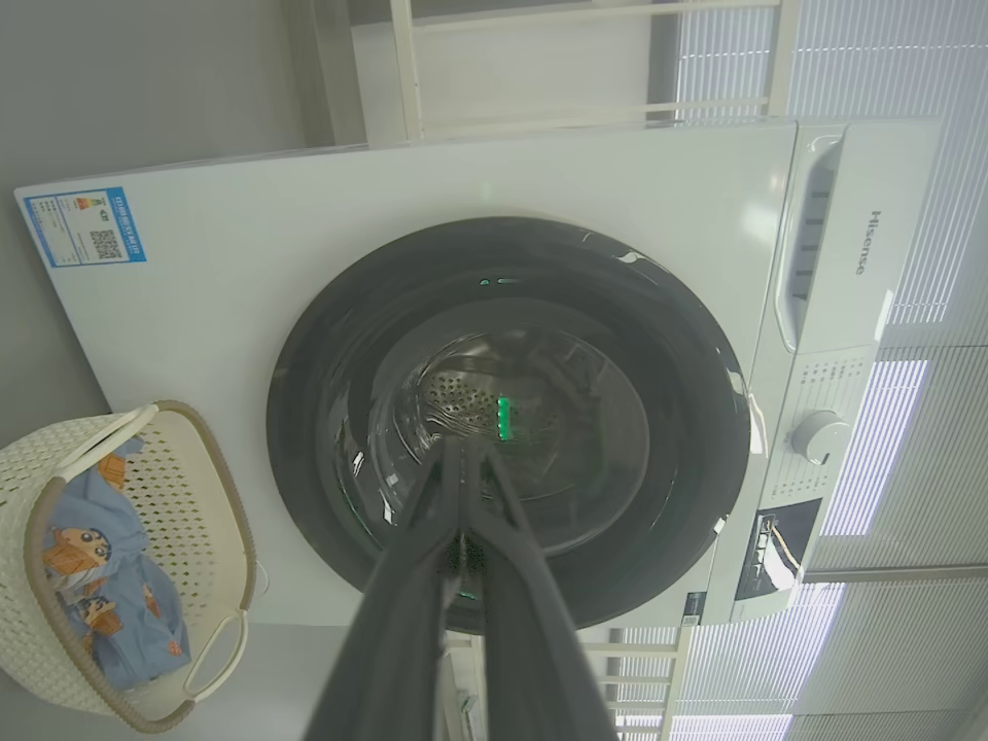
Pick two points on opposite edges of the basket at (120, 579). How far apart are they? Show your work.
Physical span ≈ 31.2 cm
Endpoints: (25, 436), (200, 699)
Span in pixels = √((200 - 25)² + (699 - 436)²) = 316 px
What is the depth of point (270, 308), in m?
0.49
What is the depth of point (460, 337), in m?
0.51
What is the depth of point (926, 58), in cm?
121.7
